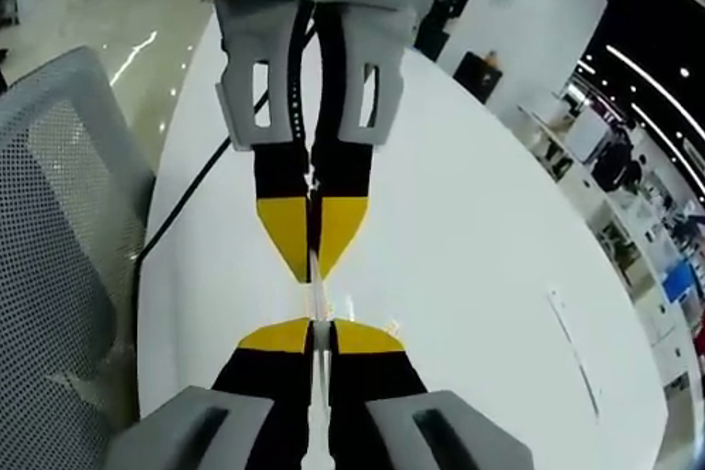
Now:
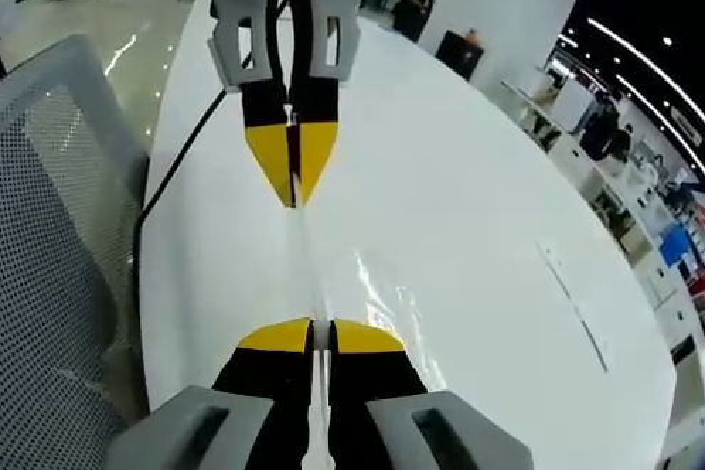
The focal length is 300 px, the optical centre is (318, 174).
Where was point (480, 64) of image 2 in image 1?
[498, 87]
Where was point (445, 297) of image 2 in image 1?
[441, 339]
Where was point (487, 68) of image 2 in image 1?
[504, 92]
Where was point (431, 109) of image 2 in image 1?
[445, 136]
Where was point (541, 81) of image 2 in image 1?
[558, 108]
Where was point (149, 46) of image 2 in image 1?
[168, 43]
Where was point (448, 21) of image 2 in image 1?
[468, 42]
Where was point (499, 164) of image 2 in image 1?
[509, 197]
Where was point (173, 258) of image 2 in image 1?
[172, 284]
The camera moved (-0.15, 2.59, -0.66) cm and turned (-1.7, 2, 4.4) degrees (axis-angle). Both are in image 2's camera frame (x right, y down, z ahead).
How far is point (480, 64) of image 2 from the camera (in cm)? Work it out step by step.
Match in image 1: (498, 87)
Lens distortion: too large to triangulate
Depth by eye ≈ 227.8 cm
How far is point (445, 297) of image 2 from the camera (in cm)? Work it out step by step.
Match in image 1: (441, 339)
Lens distortion: too large to triangulate
Depth by eye ≈ 28.7 cm
